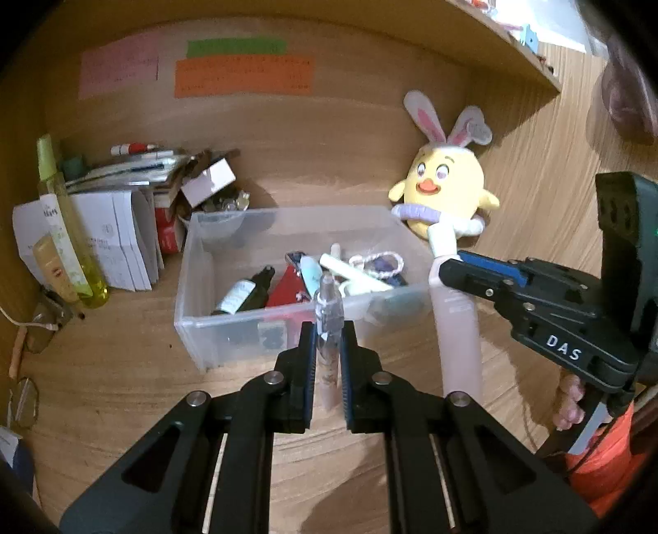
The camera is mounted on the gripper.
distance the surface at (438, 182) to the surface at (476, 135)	14 cm.
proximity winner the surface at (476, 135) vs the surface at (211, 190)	The surface at (211, 190).
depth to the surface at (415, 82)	35 cm.
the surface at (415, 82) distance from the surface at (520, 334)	45 cm.
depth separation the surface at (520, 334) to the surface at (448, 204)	27 cm.
